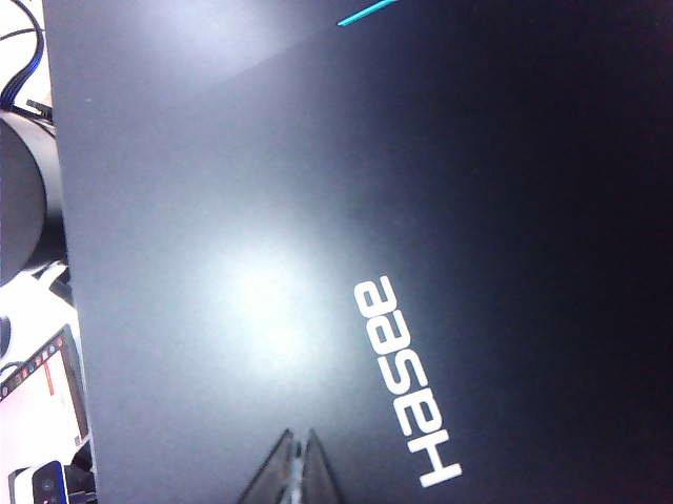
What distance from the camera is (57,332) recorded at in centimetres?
49.1

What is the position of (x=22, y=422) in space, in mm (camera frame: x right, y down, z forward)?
(-340, 183, 508)

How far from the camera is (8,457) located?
518mm

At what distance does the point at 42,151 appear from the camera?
0.476 ft

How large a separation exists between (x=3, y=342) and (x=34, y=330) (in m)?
0.067

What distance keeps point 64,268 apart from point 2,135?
0.076 metres

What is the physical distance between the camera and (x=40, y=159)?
0.465ft

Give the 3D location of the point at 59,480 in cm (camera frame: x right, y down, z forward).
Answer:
(-20.7, 16.9, 35.0)

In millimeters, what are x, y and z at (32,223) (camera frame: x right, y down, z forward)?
(-86, -8, 134)

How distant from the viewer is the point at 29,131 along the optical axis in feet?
0.478

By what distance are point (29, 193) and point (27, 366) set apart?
47.7 centimetres

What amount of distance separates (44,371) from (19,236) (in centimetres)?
44.2

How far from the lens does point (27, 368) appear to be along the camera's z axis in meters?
0.514

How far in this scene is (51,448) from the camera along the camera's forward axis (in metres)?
0.474

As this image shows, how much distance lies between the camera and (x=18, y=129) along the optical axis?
13.6 centimetres

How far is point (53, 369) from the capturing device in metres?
0.486

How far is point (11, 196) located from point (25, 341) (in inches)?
20.23
